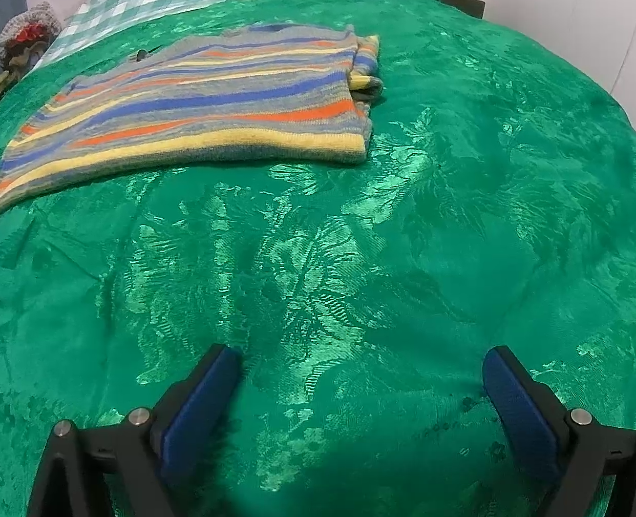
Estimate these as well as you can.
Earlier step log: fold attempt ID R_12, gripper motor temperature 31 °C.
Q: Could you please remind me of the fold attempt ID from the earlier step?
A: R_12
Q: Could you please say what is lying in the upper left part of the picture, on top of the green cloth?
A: It is a folded, striped knitted garment or piece of fabric.
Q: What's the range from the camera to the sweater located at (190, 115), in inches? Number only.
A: 6
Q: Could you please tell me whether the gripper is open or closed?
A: The gripper is open.
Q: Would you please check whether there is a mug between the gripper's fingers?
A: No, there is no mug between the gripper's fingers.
